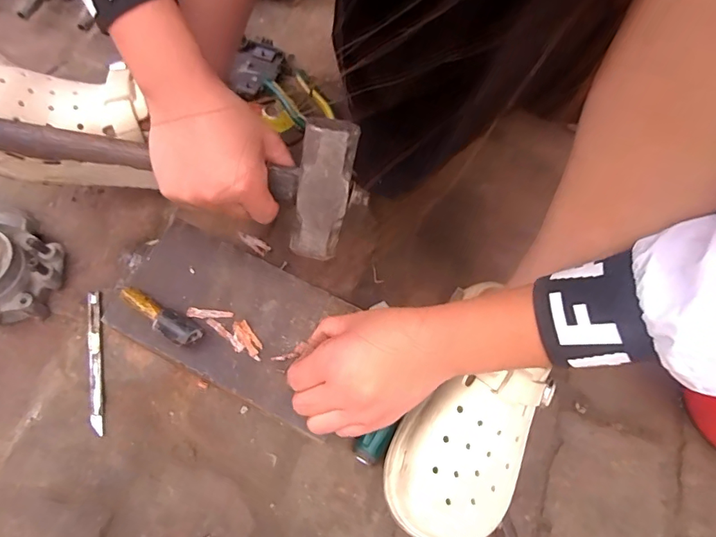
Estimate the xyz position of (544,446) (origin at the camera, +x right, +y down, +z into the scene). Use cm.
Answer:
(18.2, 17.6, 46.3)

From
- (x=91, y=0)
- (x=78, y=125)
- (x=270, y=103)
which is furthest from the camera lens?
(x=270, y=103)

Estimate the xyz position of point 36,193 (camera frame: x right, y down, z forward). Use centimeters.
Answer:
(-36.0, -8.4, 49.0)

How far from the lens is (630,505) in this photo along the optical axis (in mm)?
445

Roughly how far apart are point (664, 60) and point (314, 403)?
293 mm

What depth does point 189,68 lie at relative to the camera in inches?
12.27

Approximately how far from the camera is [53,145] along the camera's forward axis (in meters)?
0.343

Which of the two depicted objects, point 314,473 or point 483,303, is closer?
point 483,303

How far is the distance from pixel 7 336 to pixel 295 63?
48.1 centimetres

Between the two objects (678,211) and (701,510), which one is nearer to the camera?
(678,211)

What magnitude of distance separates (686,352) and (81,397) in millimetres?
465

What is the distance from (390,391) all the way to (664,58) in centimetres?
24.7

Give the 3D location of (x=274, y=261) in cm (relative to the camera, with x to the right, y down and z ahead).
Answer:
(-9.4, -0.8, 50.1)

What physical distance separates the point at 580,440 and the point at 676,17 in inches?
15.30

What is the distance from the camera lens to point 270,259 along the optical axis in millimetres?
500

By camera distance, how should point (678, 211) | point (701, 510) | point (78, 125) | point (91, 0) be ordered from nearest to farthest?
1. point (678, 211)
2. point (91, 0)
3. point (78, 125)
4. point (701, 510)

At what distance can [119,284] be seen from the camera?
0.466 metres

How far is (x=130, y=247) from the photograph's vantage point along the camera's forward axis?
0.485 m

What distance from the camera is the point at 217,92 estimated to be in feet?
1.058

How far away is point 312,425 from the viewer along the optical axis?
13.84 inches

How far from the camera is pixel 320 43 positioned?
648 mm

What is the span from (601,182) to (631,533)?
0.349m
